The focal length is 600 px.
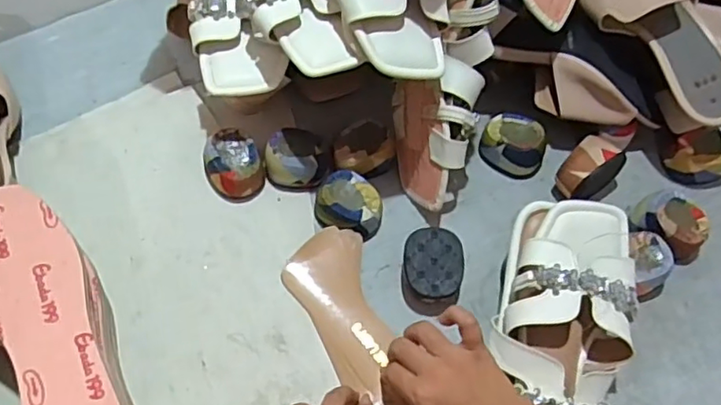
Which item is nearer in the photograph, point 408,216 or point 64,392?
point 64,392

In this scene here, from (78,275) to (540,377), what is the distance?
1.147 ft

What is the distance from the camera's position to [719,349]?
20.51 inches

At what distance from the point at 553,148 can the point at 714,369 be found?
0.24 meters

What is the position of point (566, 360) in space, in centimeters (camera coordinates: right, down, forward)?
(16.2, 12.5, 48.0)

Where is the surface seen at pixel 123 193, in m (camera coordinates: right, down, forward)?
(-0.221, -0.009, 0.562)

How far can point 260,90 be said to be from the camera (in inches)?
20.25

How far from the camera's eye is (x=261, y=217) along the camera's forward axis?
56.0cm

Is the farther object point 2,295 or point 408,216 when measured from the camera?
point 408,216

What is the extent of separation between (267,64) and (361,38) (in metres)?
0.10

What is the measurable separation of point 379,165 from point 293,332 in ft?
0.57

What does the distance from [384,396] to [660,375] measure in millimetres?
232

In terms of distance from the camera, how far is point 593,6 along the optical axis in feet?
1.78

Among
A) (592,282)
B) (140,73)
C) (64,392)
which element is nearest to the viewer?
(64,392)

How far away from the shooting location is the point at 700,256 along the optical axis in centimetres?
55.8

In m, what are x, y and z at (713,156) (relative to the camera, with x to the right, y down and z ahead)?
(0.332, -0.044, 0.574)

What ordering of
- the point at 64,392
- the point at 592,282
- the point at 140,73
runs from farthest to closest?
the point at 140,73, the point at 592,282, the point at 64,392

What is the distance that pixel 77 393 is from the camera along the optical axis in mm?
394

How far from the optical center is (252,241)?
1.792 feet

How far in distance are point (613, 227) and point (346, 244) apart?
0.22 metres

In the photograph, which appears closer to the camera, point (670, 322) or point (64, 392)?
point (64, 392)

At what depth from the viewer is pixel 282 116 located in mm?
610

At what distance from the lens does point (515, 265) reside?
1.641ft
